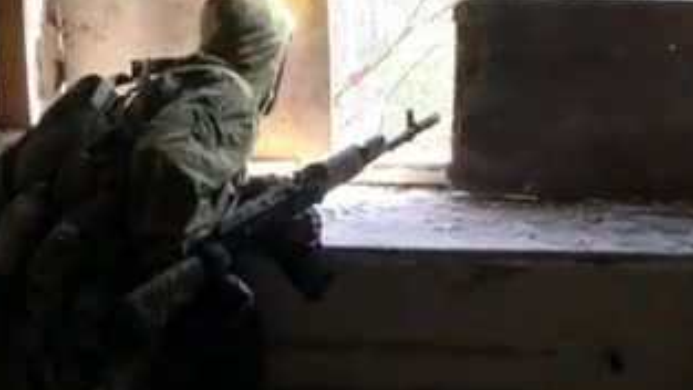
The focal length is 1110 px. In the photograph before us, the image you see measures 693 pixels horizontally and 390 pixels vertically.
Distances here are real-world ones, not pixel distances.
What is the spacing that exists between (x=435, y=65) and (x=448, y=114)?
1.06ft

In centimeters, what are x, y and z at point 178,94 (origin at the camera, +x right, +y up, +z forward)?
(-30, 18, 198)

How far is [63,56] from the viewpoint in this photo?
2481 millimetres

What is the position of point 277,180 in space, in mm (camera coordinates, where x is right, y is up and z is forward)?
(-130, 27, 2098)

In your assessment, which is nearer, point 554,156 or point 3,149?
point 3,149

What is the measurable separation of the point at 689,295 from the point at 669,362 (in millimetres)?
142

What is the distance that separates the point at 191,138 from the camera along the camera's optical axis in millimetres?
1854

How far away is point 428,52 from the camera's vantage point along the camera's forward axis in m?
3.09

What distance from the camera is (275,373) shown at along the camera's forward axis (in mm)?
2229

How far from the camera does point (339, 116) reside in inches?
108

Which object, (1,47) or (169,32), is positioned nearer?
(1,47)

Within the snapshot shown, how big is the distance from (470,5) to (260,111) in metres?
0.51

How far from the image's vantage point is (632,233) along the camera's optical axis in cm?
219

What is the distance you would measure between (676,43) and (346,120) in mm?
838

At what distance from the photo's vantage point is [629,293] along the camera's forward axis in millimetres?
2121

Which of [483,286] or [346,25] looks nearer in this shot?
[483,286]

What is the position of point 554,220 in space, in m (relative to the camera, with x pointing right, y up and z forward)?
(0.42, -0.05, 2.28)

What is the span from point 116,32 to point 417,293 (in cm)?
92

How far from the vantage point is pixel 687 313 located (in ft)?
6.95

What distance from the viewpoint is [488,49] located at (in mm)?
2355

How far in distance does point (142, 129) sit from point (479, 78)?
78 centimetres
